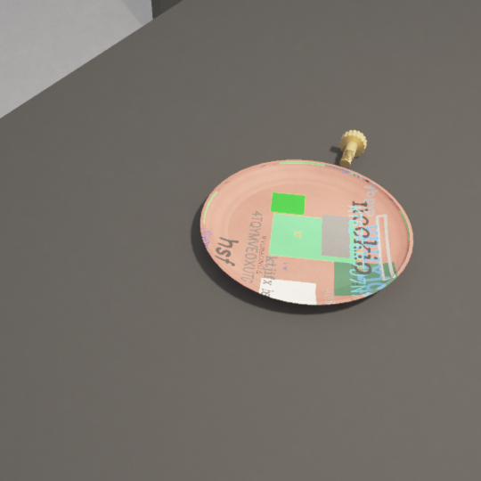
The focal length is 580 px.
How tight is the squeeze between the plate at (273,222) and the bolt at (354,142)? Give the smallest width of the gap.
roughly 0.006 metres
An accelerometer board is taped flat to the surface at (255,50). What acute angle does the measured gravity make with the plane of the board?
roughly 90°
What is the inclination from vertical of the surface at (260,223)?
roughly 90°
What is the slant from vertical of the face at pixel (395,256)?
roughly 65°
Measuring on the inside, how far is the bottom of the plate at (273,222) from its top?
roughly 0.008 metres
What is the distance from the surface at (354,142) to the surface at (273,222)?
roughly 0.100 metres
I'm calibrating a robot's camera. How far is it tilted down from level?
roughly 44°
